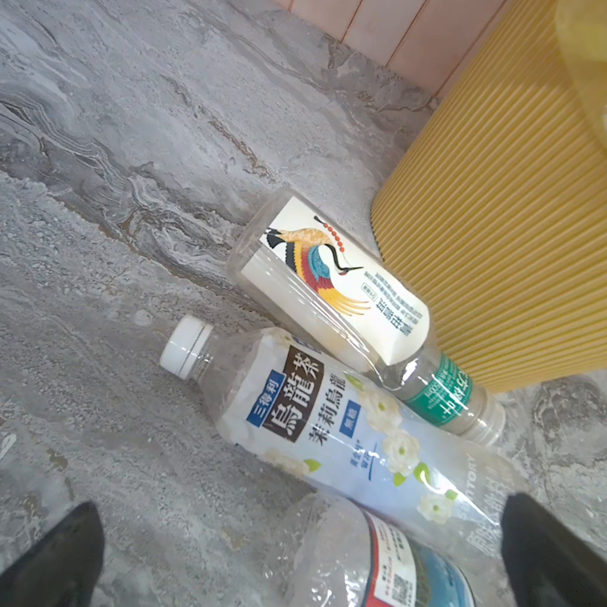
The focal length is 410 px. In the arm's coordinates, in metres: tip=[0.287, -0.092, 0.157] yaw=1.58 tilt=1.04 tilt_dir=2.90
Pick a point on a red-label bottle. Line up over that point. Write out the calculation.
Red-label bottle: at (386, 574)
Where the gripper would land: (188, 534)
Offset right in the picture ≈ 0.075 m
Offset up in the picture ≈ -0.016 m
Picture right, in the arm's axes = (cos(yaw), sin(yaw)) = (cos(1.58), sin(1.58)) = (-0.009, 1.000)
Picture up, in the arm's axes = (-sin(yaw), cos(yaw)) = (-1.000, -0.009)
Move = offset right × picture right + offset up × picture up = 0.075 × (-0.009, 1.000) + (-0.016) × (-1.000, -0.009) = (0.015, 0.075) m
New position = tip + move = (0.287, -0.092) + (0.015, 0.075) = (0.302, -0.017) m
Distance to move = √(0.015² + 0.075²) = 0.076 m
Lined up before moving (within 0.02 m)? 0.076 ≥ 0.02, so no
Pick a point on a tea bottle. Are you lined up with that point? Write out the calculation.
Tea bottle: at (330, 416)
Where the gripper would land: (188, 534)
Offset right in the picture ≈ 0.053 m
Offset up in the picture ≈ 0.047 m
Picture right, in the arm's axes = (cos(yaw), sin(yaw)) = (cos(1.58), sin(1.58)) = (-0.009, 1.000)
Picture up, in the arm's axes = (-sin(yaw), cos(yaw)) = (-1.000, -0.009)
Move = offset right × picture right + offset up × picture up = 0.053 × (-0.009, 1.000) + 0.047 × (-1.000, -0.009) = (-0.047, 0.053) m
New position = tip + move = (0.287, -0.092) + (-0.047, 0.053) = (0.240, -0.039) m
Distance to move = √((-0.047)² + 0.053²) = 0.071 m
Lined up (within 0.02 m)? 0.071 ≥ 0.02, so no
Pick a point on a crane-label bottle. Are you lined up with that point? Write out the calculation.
Crane-label bottle: at (335, 286)
Where the gripper would land: (188, 534)
Offset right in the picture ≈ 0.060 m
Offset up in the picture ≈ 0.118 m
Picture right, in the arm's axes = (cos(yaw), sin(yaw)) = (cos(1.58), sin(1.58)) = (-0.009, 1.000)
Picture up, in the arm's axes = (-sin(yaw), cos(yaw)) = (-1.000, -0.009)
Move = offset right × picture right + offset up × picture up = 0.060 × (-0.009, 1.000) + 0.118 × (-1.000, -0.009) = (-0.119, 0.059) m
New position = tip + move = (0.287, -0.092) + (-0.119, 0.059) = (0.168, -0.033) m
Distance to move = √((-0.119)² + 0.059²) = 0.133 m
Lined up (within 0.02 m)? 0.133 ≥ 0.02, so no
